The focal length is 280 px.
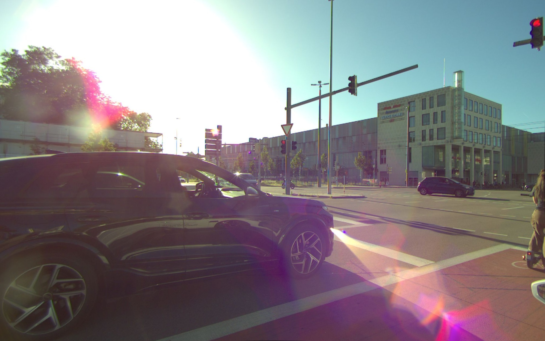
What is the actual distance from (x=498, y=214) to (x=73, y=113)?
6676 centimetres

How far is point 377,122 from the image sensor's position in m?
73.8

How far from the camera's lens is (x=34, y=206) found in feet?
8.43

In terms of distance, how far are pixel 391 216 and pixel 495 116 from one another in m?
84.7

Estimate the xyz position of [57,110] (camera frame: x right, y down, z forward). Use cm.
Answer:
(-3547, -973, 4565)

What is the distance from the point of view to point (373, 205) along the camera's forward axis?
12809 millimetres

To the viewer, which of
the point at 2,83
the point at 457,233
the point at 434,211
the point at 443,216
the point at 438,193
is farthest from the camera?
the point at 2,83

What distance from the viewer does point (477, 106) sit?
6733 centimetres

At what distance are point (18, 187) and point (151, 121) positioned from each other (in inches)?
2796

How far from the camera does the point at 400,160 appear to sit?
225 feet

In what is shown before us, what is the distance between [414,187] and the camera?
23656mm

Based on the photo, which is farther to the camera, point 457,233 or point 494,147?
point 494,147

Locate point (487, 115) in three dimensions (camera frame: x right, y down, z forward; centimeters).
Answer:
(5391, -1394, 7070)

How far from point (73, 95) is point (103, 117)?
207 inches

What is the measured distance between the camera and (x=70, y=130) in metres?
40.7

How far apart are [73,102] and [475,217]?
61.8 metres

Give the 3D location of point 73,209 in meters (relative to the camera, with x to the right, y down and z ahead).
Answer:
(-1.85, 0.33, 2.56)

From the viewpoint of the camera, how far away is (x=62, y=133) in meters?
40.2

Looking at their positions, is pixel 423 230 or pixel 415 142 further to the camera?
pixel 415 142

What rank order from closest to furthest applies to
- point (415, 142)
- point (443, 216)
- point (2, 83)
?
point (443, 216), point (2, 83), point (415, 142)

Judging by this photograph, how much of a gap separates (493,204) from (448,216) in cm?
686

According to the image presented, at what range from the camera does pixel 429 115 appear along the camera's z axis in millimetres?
63179

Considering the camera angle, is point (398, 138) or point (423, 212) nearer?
point (423, 212)
